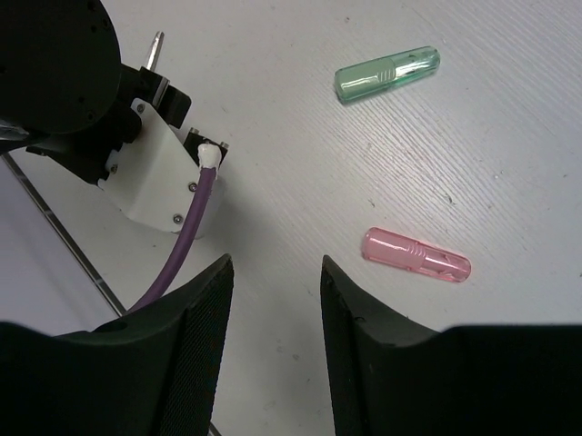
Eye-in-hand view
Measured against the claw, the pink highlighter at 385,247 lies right.
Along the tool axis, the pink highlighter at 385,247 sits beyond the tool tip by 87 mm.
